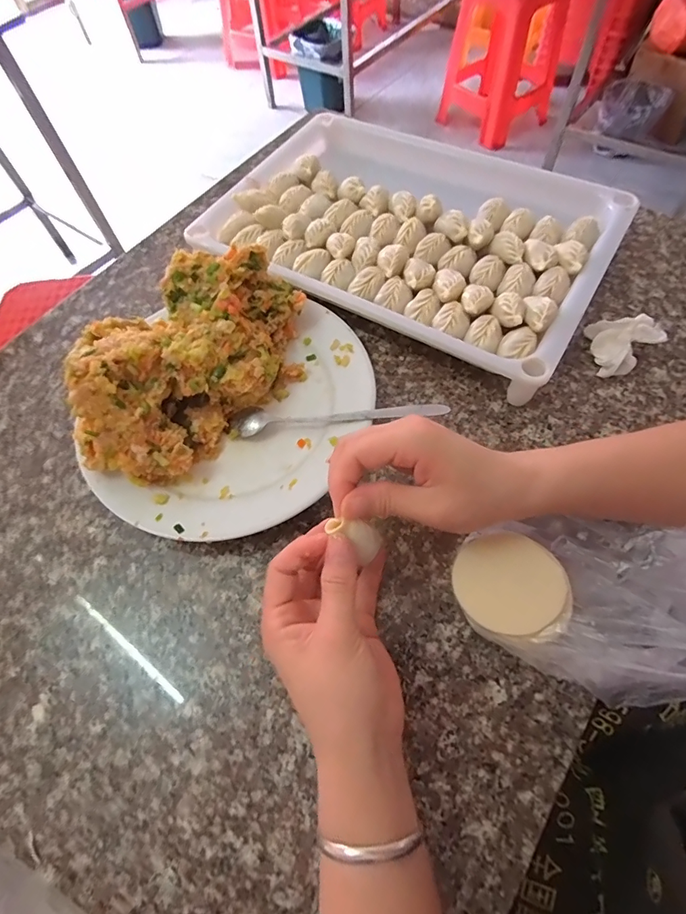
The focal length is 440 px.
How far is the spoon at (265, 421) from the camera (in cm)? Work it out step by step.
Edge pixels: (231, 430), (446, 405)
Actual span across the view: about 17.9 cm
Span in the image = sqrt((446 - 231)^2 + (430 - 405)^2) = 216 px
Depth = focal length * actual span / span in the image = 440 * 17.9 / 216 = 36.5 cm
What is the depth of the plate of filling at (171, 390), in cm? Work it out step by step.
Edge pixels: (67, 394), (376, 394)
Actual span across the view: about 24.7 cm
Span in the image = 376 - 67 = 309 px
Depth = focal length * actual span / span in the image = 440 * 24.7 / 309 = 35.2 cm
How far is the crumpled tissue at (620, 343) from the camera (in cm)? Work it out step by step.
Edge pixels: (591, 355), (665, 331)
Actual span across the view: about 6.8 cm
Span in the image = sqrt((665 - 591)^2 + (355 - 331)^2) = 78 px
Depth = focal length * actual span / span in the image = 440 * 6.8 / 78 = 38.4 cm
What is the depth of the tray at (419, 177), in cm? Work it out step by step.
Edge pixels: (267, 156), (586, 311)
Actual span across the view: about 36.8 cm
Span in the image = sqrt((586 - 267)^2 + (311 - 156)^2) = 355 px
Depth = focal length * actual span / span in the image = 440 * 36.8 / 355 = 45.6 cm
